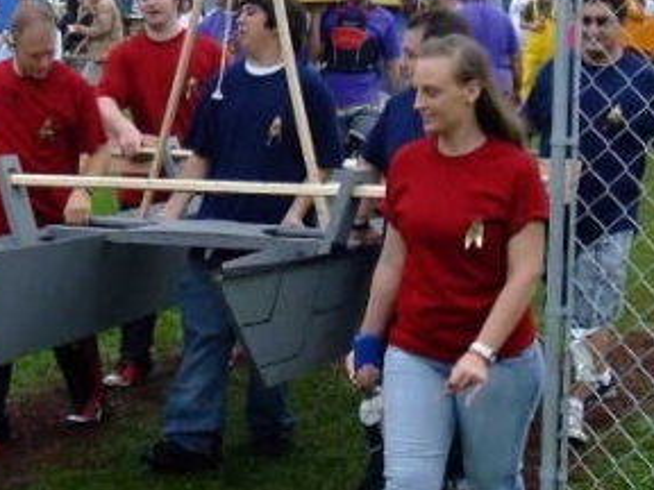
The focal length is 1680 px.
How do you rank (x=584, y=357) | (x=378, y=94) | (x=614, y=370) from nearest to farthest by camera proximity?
(x=584, y=357) < (x=614, y=370) < (x=378, y=94)

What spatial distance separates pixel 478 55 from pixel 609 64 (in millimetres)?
1709

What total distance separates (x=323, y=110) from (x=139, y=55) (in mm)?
1521

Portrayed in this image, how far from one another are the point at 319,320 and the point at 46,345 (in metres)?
1.07

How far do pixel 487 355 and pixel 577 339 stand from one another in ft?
7.60

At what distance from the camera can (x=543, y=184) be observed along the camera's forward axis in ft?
15.0

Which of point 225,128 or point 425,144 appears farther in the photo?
point 225,128

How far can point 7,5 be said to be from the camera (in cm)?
993

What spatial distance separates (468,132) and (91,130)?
2.70 meters

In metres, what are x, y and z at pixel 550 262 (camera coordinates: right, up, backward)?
(0.55, -0.04, -4.19)

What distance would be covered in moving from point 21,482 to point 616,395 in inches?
108

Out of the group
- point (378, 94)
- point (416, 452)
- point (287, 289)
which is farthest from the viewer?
point (378, 94)

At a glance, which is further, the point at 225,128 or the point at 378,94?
the point at 378,94

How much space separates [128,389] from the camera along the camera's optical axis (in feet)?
26.1

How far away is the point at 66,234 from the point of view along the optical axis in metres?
6.32

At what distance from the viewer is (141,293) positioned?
6.87 m

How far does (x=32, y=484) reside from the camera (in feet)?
21.1

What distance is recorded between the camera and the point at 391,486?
4555mm

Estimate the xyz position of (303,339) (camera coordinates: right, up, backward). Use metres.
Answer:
(-0.08, -0.32, -5.76)

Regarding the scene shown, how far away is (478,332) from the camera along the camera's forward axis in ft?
14.8

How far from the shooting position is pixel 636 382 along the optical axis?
26.0 feet

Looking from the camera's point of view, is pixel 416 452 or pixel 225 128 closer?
pixel 416 452

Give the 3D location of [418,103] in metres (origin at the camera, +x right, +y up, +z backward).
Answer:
(0.24, 0.38, -4.47)
